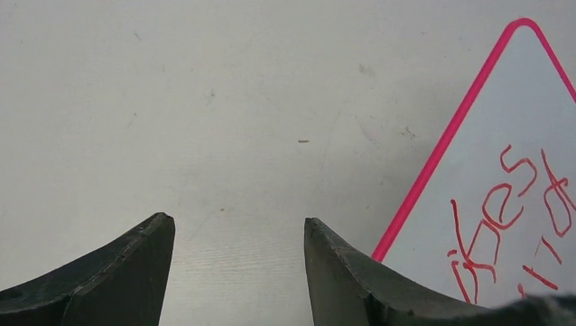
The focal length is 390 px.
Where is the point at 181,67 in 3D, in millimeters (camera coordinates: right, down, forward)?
(-135, -120, 485)

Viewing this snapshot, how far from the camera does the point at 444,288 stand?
26.3 centimetres

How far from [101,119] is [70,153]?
5.4 cm

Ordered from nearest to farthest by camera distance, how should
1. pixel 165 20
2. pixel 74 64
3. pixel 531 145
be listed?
pixel 531 145 < pixel 74 64 < pixel 165 20

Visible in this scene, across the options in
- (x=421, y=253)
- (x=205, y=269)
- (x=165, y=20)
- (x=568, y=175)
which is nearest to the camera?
(x=421, y=253)

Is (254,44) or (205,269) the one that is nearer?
(205,269)

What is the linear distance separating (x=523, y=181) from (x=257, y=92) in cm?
29.1

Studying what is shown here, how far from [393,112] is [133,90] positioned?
0.317 meters

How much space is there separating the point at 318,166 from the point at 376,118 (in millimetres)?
97

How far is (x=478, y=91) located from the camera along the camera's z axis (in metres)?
0.281

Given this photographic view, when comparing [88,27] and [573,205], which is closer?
[573,205]

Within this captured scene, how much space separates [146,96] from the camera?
46.5cm

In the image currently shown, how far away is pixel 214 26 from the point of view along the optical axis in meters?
0.513

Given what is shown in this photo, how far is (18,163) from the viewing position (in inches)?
16.47

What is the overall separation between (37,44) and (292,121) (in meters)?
0.345

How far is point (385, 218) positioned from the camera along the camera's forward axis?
435 mm

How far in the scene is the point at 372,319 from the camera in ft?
0.210

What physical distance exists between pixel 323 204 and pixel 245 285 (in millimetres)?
122

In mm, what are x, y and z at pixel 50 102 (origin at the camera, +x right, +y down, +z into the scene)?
(-289, -74, 450)

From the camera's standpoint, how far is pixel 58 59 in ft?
1.554

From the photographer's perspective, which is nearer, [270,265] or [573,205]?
[573,205]

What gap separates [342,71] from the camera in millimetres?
504

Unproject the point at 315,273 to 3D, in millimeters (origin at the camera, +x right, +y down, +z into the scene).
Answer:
(8, 35, 123)
